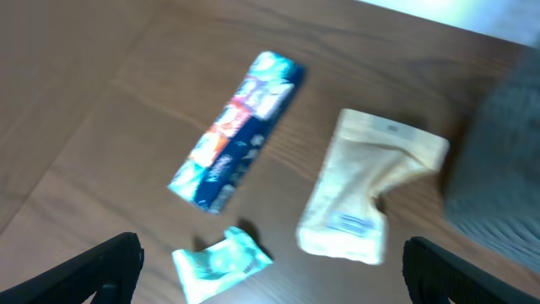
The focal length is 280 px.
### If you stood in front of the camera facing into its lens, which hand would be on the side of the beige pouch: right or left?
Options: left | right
left

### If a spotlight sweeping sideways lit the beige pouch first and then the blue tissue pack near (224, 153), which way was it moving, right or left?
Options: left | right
left

